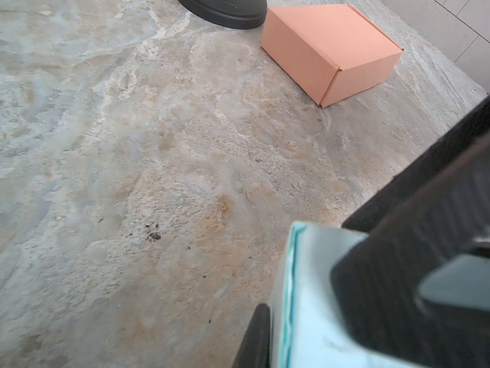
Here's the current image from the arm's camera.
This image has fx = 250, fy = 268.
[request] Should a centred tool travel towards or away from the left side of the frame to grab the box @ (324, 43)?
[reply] away from
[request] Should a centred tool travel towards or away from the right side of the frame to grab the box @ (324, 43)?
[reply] towards
